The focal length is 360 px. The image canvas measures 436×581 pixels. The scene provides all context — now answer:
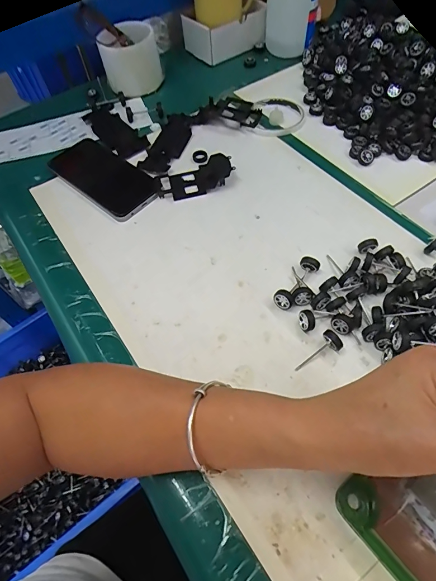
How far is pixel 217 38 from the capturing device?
1.948 feet

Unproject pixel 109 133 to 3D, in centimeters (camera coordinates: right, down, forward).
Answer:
(-15.8, -23.0, 53.0)

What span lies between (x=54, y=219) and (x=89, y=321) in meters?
0.16

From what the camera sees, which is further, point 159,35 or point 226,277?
point 159,35

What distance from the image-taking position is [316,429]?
0.676 ft

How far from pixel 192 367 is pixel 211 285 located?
0.09 meters

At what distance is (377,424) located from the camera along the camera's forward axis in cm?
19.0

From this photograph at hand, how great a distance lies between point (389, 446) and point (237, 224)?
0.953 feet

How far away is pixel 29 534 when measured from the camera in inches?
30.57

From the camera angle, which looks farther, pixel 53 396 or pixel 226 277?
pixel 226 277

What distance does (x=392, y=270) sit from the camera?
1.214 feet

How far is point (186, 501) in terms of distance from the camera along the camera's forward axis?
27.6 centimetres

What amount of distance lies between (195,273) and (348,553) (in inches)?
10.57

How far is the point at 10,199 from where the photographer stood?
19.30 inches

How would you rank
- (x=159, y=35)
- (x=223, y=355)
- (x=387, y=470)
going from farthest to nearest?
1. (x=159, y=35)
2. (x=223, y=355)
3. (x=387, y=470)

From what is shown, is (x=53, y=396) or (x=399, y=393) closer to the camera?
(x=399, y=393)

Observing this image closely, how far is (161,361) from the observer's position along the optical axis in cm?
33.6

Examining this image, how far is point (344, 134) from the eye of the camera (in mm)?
499

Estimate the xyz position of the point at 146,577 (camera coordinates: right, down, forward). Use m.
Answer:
(-0.095, 0.383, 0.484)

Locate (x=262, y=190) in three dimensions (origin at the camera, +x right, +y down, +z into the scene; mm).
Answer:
(55, -124, 447)

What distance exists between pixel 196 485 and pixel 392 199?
14.74 inches

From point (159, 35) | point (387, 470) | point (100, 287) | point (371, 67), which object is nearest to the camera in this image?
point (387, 470)
